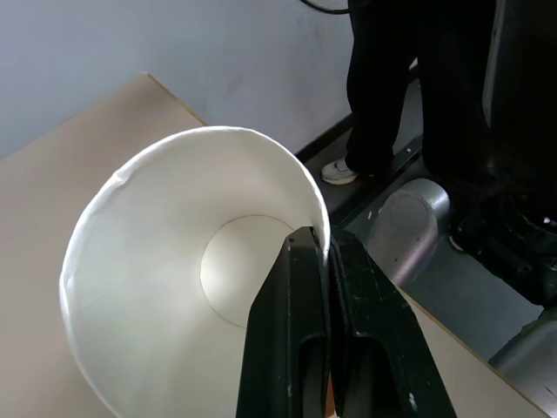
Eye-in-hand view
Given the spot at (213,308) and the spot at (272,151), return the one closer to the camera. -> The spot at (272,151).
How far is it from the spot at (129,316) over to the spot at (509,206)? -> 34.7 centimetres.
Please tell me whether the spot at (326,221) or the spot at (404,246) is farther from the camera. -> The spot at (404,246).
